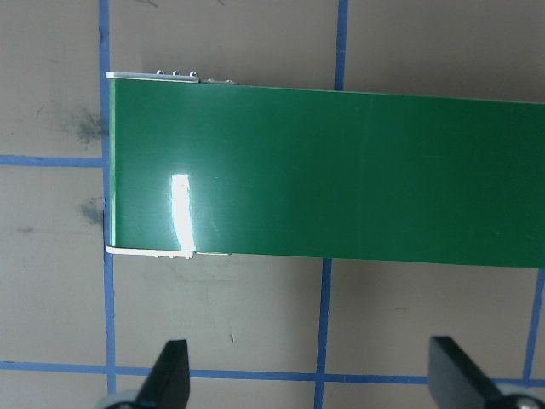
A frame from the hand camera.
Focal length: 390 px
Operator: What's the distance from my viewpoint to the spot at (x=391, y=281)?
Robot: 43.8 centimetres
Operator: Need the farther of the spot at (x=157, y=344) and the spot at (x=232, y=92) from the camera.
Robot: The spot at (x=157, y=344)
Operator: How far away from the viewer does the spot at (x=24, y=250) sit?
Robot: 43.2 centimetres
